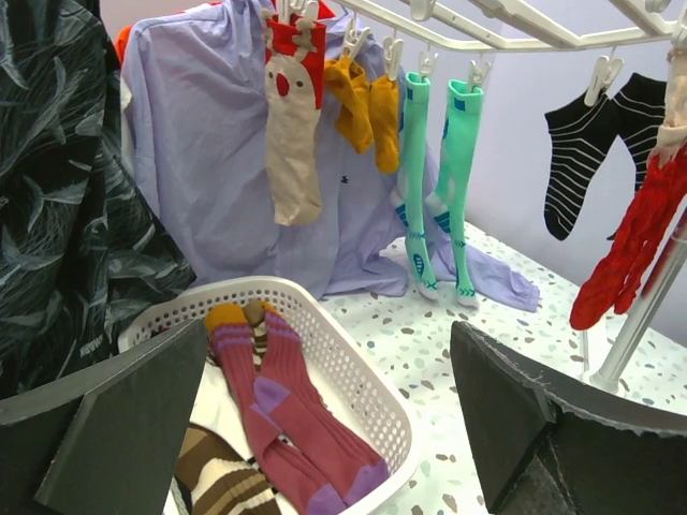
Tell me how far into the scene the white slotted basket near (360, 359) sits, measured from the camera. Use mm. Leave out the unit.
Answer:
488
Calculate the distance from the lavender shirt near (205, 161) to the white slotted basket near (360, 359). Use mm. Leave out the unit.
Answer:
302
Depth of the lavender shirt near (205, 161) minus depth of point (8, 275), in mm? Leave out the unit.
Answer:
180
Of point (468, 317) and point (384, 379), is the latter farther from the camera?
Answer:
No
